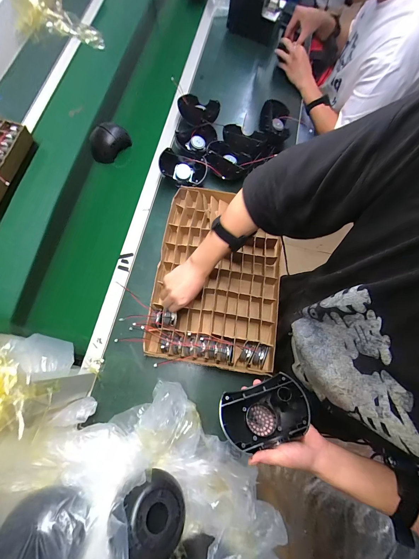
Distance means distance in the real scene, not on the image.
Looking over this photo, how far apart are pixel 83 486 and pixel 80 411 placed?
123 mm

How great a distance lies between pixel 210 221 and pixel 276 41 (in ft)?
2.987

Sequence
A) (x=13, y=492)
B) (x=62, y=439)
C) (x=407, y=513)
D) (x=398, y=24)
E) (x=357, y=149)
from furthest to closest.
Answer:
(x=398, y=24) → (x=62, y=439) → (x=13, y=492) → (x=407, y=513) → (x=357, y=149)

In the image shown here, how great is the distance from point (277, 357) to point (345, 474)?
0.841 ft

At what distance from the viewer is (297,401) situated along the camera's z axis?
1.383 feet

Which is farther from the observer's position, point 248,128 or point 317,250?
point 248,128

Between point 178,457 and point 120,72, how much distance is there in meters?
1.223

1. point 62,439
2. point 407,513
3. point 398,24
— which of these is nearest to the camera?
point 407,513

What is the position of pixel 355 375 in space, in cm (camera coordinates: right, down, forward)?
(18.5, 12.1, 32.1)

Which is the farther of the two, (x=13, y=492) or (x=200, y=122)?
(x=200, y=122)

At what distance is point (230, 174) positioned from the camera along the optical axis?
73.7 centimetres

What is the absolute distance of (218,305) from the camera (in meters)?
0.688

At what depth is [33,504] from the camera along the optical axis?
16.16 inches

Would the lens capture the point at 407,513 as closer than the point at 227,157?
Yes

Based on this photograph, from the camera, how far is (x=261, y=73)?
971mm

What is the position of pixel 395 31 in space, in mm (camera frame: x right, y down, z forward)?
(474, -631, 646)

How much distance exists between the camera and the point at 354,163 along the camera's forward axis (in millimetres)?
276

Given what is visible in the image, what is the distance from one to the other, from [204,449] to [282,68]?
1201 mm

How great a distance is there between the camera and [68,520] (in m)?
0.398

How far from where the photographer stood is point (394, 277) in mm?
244

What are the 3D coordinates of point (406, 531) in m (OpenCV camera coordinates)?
(0.260, 0.332, 0.335)

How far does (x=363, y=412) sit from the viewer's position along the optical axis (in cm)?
30.7

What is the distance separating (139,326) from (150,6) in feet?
6.001
